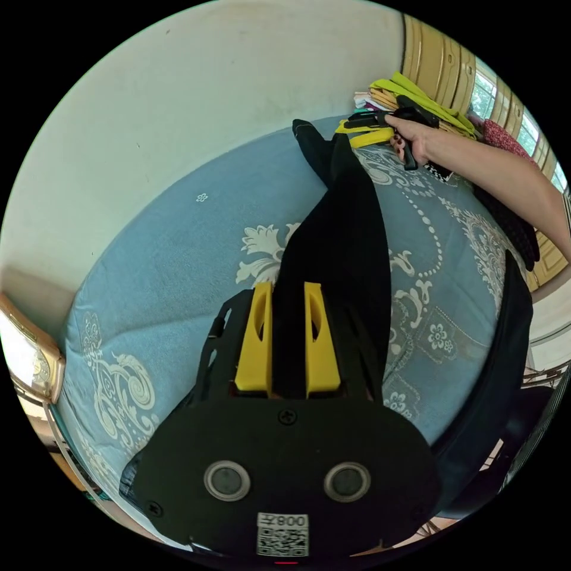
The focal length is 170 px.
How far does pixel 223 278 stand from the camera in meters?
0.19

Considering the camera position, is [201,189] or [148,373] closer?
[148,373]

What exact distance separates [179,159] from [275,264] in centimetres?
43.4

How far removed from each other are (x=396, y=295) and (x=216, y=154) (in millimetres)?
450

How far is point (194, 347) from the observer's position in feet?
0.56

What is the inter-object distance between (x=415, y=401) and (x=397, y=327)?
0.10m

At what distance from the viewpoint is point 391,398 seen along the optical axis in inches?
5.58

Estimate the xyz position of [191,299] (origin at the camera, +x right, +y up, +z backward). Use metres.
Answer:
(-0.120, -0.012, -0.187)

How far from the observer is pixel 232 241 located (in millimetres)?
210

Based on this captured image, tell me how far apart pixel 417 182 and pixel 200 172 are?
0.47 m

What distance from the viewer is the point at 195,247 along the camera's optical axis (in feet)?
0.69

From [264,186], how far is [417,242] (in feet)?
0.85

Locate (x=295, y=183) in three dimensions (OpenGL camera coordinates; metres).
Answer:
(0.012, 0.176, -0.244)

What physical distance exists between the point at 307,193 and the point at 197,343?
0.854ft

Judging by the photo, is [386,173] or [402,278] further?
[386,173]

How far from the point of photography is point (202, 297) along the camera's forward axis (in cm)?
18.8

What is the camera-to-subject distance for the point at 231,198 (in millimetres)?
237

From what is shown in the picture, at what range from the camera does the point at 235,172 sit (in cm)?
26.0

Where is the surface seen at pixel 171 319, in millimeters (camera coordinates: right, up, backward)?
(-148, -37, -180)

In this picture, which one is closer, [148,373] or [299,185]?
[148,373]

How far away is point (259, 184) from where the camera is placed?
245 mm
